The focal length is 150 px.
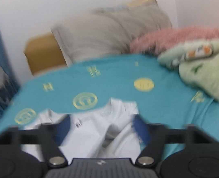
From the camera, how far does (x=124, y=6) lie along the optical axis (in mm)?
824

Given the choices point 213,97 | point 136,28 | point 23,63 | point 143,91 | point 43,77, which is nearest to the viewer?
point 213,97

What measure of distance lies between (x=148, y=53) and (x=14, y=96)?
2.855 ft

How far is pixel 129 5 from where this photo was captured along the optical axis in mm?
827

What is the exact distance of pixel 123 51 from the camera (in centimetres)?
76.7

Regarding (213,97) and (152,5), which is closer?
(213,97)

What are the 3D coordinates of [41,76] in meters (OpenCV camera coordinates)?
(-0.338, -0.061, 0.700)

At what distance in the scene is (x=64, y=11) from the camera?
0.85 meters

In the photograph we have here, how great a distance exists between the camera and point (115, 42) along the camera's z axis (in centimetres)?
75.3

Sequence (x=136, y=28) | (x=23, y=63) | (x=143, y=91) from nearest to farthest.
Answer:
1. (x=143, y=91)
2. (x=136, y=28)
3. (x=23, y=63)

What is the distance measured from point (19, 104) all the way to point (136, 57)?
0.56 meters

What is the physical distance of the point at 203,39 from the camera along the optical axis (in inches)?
17.80

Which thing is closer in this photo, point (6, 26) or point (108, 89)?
point (108, 89)

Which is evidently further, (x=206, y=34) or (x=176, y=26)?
(x=176, y=26)

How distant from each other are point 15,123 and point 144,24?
77.3 cm

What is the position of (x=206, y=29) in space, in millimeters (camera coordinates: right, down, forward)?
(400, -234, 494)

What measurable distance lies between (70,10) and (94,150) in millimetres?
889

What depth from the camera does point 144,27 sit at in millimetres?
770

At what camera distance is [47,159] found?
0.06m

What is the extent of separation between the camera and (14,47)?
2.934ft

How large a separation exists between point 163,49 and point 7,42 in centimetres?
101.2

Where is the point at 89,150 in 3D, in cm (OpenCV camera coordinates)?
(-3.2, 10.2, 23.4)

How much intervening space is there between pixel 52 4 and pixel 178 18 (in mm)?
913
